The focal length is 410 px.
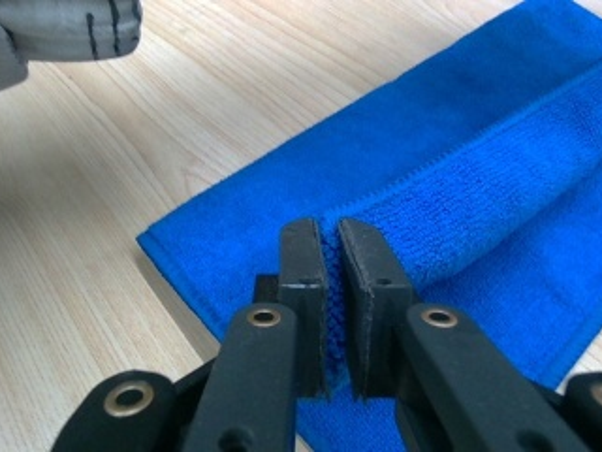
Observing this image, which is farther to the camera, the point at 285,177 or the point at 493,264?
the point at 285,177

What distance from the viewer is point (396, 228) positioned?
0.402 feet

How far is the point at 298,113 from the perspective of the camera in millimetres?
228

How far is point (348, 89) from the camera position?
0.24m

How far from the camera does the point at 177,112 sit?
22.9cm

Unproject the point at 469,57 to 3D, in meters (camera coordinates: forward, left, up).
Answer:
(0.255, -0.104, 0.105)

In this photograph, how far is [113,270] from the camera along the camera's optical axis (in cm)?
17.0

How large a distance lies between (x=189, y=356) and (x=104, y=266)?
0.06 metres

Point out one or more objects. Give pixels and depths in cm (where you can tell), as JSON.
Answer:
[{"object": "cloth", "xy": [497, 189], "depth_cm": 14.7}, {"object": "sleeve", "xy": [8, 31]}]

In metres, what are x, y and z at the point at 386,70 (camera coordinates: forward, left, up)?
(0.252, -0.052, 0.095)

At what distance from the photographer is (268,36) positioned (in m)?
0.27

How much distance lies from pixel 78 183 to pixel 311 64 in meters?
0.15

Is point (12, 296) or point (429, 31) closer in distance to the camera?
point (12, 296)

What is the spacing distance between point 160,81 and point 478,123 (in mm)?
184

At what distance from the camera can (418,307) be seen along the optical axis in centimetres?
7.1

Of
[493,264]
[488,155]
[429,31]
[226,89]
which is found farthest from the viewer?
[429,31]

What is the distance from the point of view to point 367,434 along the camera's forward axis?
12.2 centimetres
